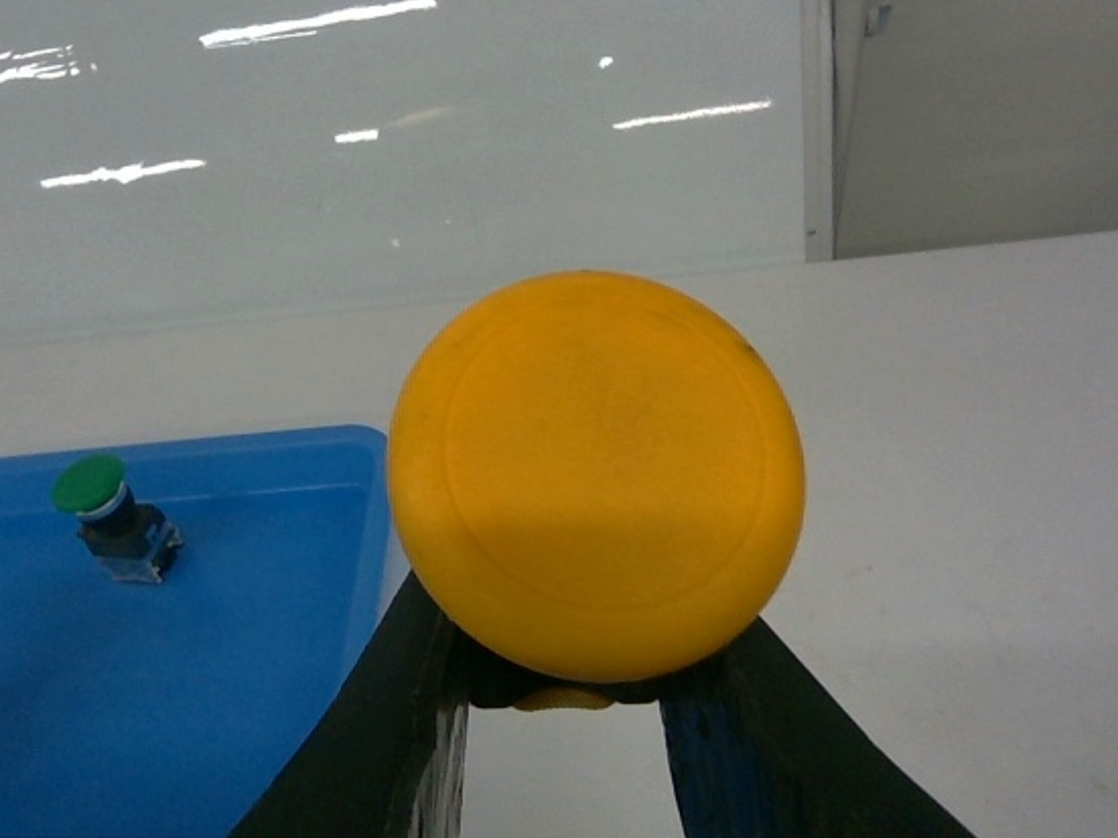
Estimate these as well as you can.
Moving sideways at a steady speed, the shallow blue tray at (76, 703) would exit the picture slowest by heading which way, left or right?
right
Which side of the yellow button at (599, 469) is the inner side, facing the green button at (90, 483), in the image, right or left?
left
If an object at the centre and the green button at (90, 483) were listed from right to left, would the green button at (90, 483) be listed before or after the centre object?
after
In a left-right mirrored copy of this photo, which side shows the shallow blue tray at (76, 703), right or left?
right
